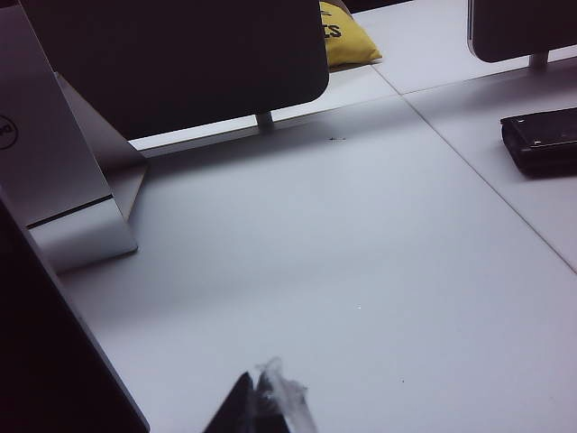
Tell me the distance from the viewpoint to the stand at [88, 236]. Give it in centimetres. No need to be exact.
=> about 37 cm
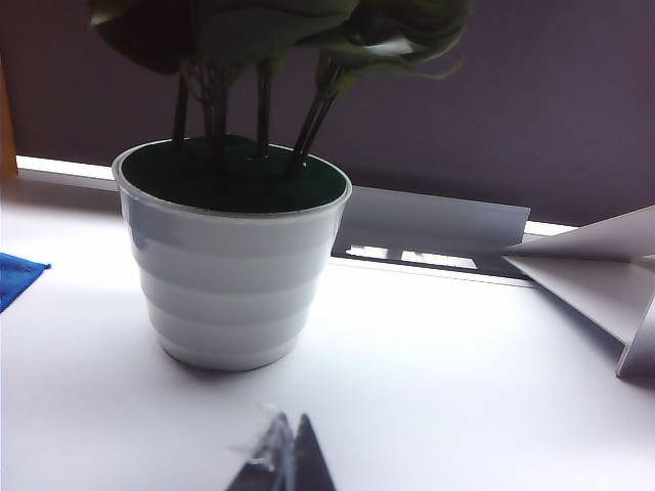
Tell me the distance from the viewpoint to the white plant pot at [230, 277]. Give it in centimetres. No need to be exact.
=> about 29 cm
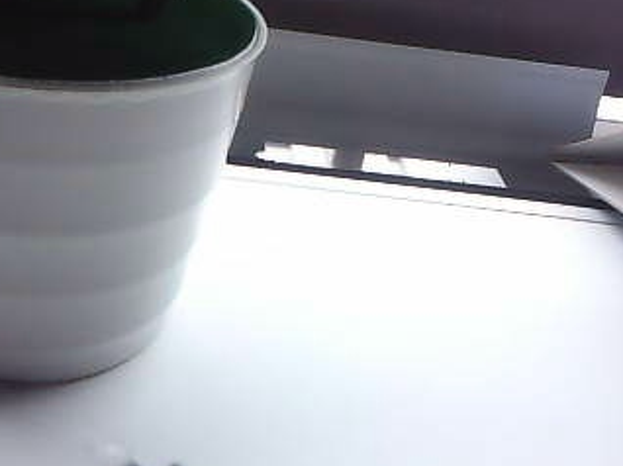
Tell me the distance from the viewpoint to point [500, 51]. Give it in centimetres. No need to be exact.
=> about 62 cm
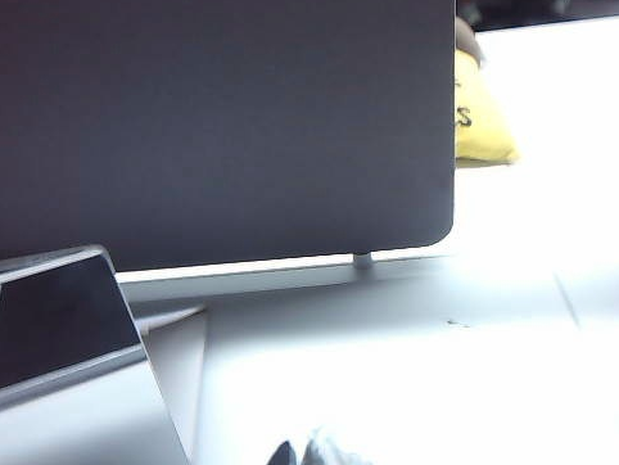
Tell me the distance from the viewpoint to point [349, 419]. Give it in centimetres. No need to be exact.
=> about 50 cm
